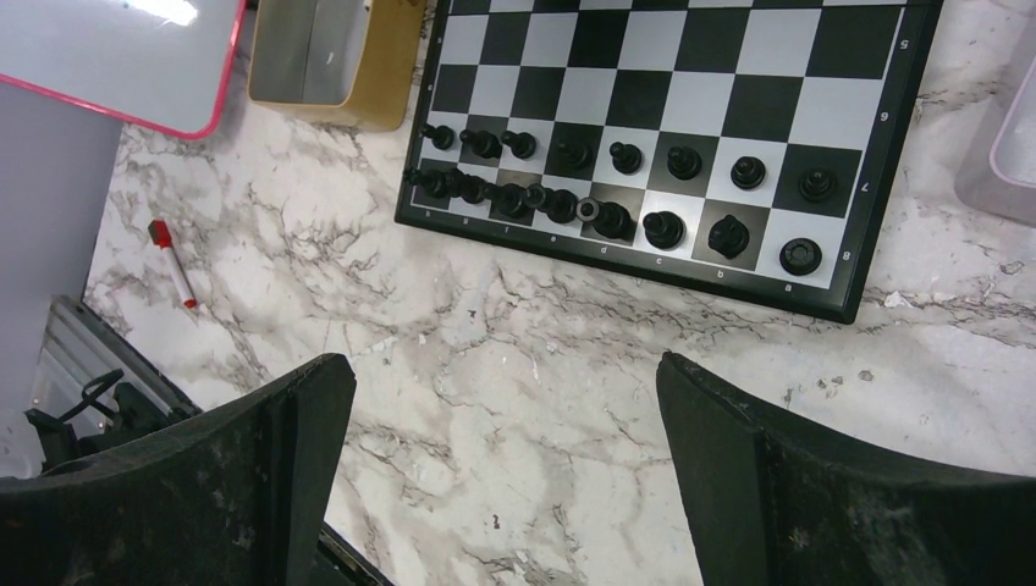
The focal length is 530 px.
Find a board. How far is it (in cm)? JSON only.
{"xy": [775, 82], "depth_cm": 25.5}
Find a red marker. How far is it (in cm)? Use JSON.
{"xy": [156, 228], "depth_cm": 53.1}
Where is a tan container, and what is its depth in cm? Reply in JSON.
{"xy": [336, 45], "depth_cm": 42.2}
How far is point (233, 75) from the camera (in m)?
0.488
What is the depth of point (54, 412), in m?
0.644
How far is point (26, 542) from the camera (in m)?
0.053
